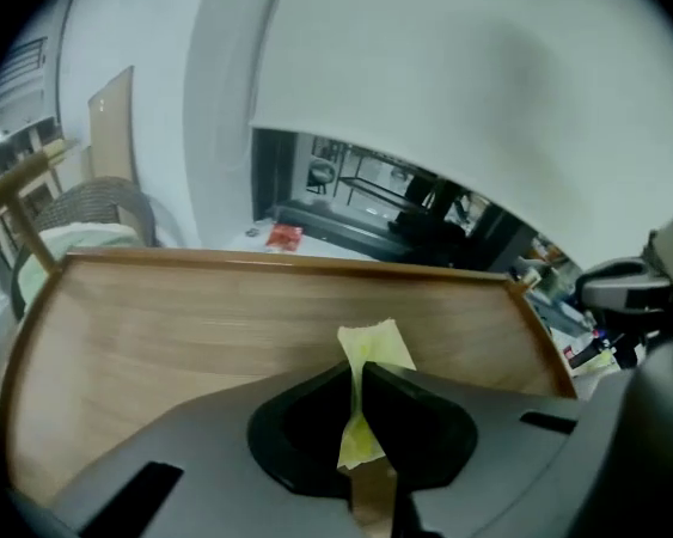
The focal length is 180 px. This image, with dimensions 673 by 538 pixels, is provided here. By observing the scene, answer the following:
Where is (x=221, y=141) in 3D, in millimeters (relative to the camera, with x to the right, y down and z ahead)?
(-308, -337, 385)

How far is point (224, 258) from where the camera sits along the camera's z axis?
0.479ft

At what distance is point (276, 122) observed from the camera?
411 millimetres

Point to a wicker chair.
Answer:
[105, 200]

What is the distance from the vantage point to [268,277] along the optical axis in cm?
15.3

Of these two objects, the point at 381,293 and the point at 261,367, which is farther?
the point at 381,293

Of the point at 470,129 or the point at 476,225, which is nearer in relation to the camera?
the point at 470,129

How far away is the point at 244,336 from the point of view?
0.117 meters

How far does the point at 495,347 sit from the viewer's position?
142mm

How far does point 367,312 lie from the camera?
150 mm

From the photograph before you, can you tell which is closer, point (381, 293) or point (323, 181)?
point (381, 293)

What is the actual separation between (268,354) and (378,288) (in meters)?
0.111

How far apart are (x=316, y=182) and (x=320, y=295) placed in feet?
4.149

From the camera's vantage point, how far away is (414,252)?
55.1cm

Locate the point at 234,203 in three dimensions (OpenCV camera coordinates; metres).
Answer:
(-0.338, -0.216, 0.548)

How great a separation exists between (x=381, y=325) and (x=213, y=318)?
0.125 metres

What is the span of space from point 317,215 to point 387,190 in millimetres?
855

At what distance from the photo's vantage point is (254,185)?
0.589 metres
